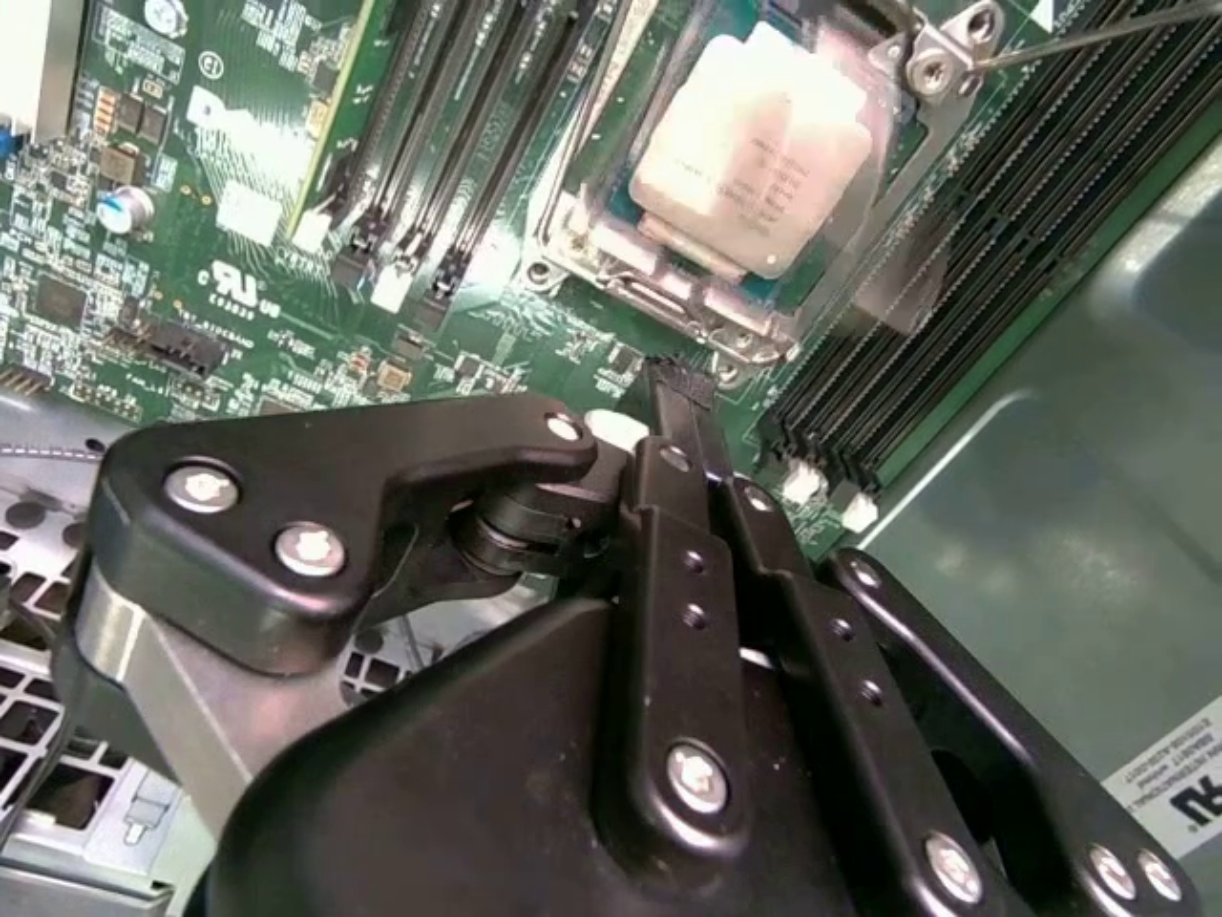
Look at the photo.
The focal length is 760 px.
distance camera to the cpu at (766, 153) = 16 cm
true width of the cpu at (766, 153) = 4 cm
